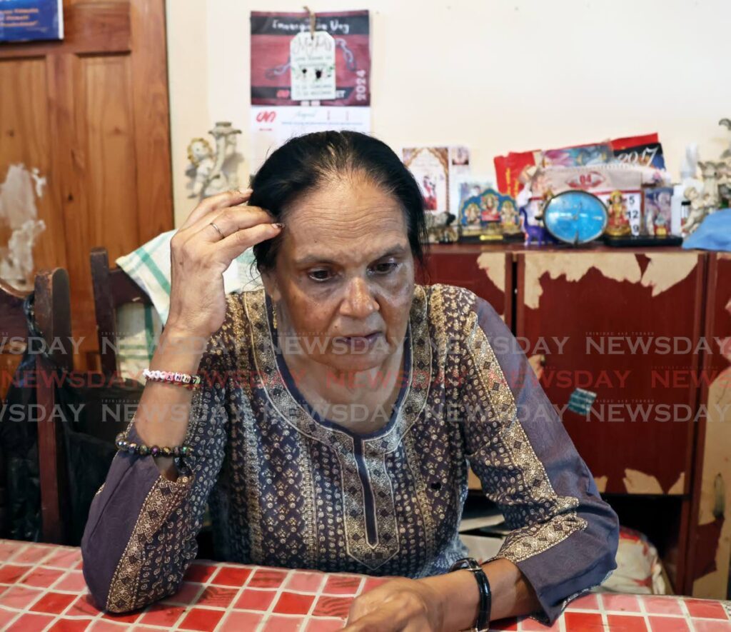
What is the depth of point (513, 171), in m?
2.324
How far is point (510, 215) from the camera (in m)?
2.268
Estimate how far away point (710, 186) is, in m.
2.168
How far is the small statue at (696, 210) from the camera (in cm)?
218.8
